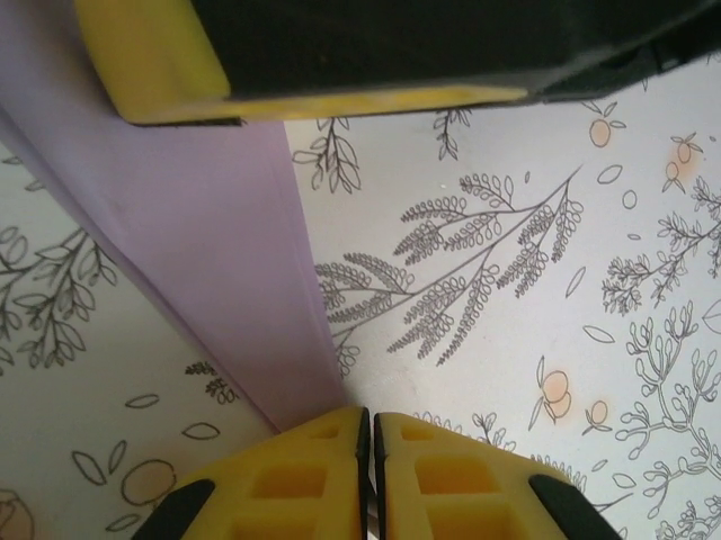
Looking at the spot at [371, 98] and the spot at [399, 363], the camera sits closer to the spot at [371, 98].
In the comparison between the spot at [537, 470] and the spot at [603, 358], the closer to the camera is the spot at [537, 470].
Along the camera's viewing axis, the spot at [76, 77] is 73 mm out.
The z-distance from the camera to the spot at [479, 486] is 67 mm.
Measured from the camera, the spot at [179, 433] is 81 mm away.
